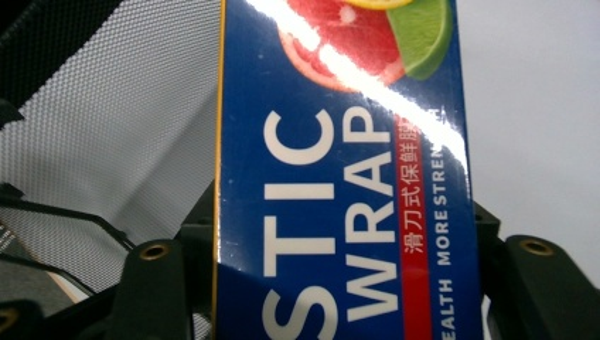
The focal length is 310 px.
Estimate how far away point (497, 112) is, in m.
0.274
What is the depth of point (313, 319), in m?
0.065
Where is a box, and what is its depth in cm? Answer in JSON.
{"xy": [340, 197], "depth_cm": 7.0}
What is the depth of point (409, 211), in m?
0.069
